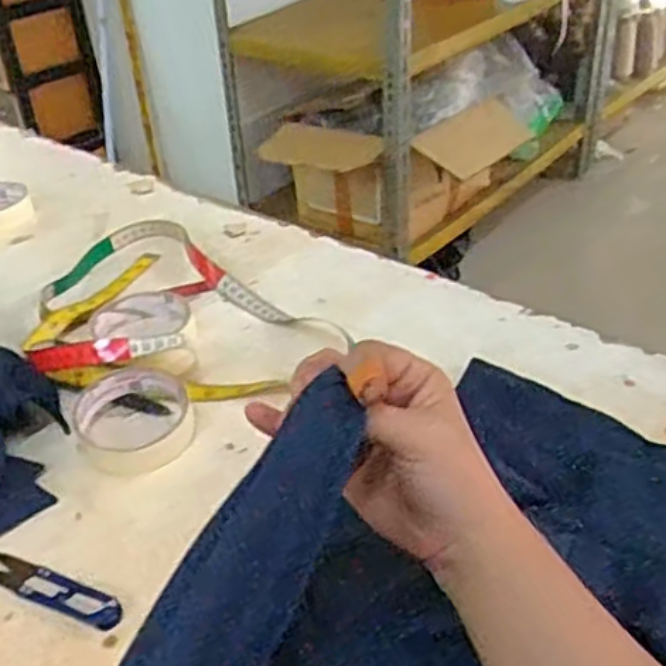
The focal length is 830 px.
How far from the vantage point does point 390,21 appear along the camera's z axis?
5.219 feet

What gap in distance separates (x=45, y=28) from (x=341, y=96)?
0.89 m

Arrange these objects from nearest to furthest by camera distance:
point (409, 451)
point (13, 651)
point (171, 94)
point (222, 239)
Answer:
point (409, 451) < point (13, 651) < point (222, 239) < point (171, 94)

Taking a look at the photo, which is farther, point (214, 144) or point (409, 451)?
point (214, 144)

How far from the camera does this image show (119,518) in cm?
54.0

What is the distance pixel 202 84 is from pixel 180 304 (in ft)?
4.67

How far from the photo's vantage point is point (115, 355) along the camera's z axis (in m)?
0.63

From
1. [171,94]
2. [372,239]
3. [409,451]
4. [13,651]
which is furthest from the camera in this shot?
[171,94]

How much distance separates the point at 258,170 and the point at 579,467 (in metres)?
1.59

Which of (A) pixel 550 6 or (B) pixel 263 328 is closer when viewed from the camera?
(B) pixel 263 328

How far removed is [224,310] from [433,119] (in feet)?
4.39

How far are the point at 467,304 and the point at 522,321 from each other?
0.169ft

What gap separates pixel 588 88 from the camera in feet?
8.02

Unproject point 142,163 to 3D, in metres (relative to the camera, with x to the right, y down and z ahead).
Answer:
(-0.515, -0.457, 2.264)

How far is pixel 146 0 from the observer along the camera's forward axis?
2.01 metres

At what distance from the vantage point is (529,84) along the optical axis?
7.009ft

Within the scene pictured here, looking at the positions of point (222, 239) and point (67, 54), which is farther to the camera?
point (67, 54)

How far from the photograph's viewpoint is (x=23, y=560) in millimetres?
513

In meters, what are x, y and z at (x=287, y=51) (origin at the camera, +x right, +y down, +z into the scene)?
(-0.097, -0.604, 1.817)

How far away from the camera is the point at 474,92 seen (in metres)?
1.99

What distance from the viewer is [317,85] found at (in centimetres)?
180.4

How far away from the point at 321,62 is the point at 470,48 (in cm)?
37.2

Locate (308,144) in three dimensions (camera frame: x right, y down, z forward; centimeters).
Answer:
(-5.4, -42.3, 189.3)
